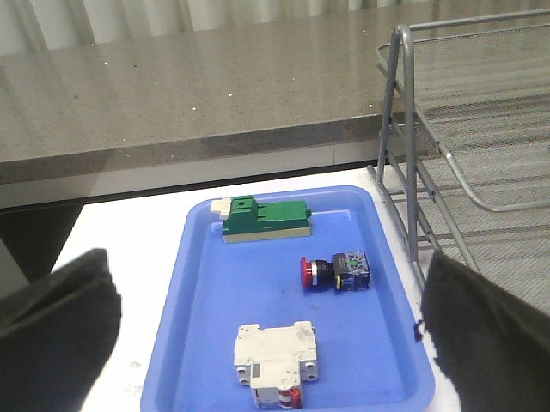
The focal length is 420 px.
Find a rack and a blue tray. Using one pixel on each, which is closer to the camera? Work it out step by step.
Rack: pixel (467, 150), depth ≈ 41.7 cm
Blue tray: pixel (226, 287), depth ≈ 50.9 cm
Depths: 41.7 < 50.9
Closer to the camera: rack
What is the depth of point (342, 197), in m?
0.594
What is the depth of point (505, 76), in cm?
53.9
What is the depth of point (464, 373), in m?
0.084
